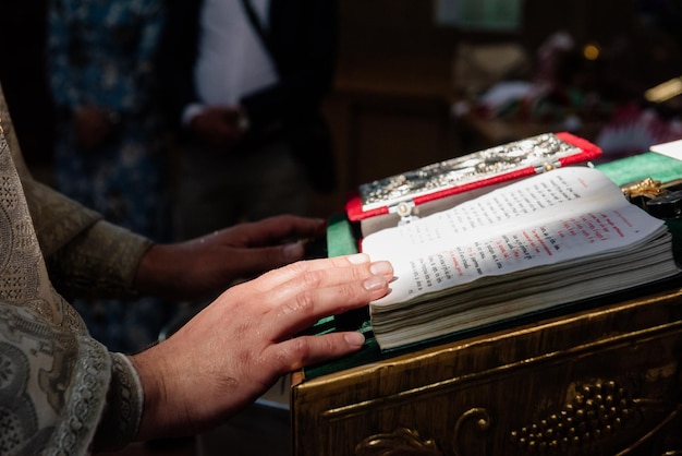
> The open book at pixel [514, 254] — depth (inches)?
The open book at pixel [514, 254] sits about 35.6 inches away.
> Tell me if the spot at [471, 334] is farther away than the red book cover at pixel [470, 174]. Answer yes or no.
No.
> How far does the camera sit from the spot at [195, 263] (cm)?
That's 118.5 centimeters.
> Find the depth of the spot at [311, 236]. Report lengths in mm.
Approximately 1219 millimeters.
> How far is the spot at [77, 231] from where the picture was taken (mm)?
The depth is 1195 millimeters.
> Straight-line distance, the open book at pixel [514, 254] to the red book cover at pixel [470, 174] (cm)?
That's roughly 21.6 centimeters.
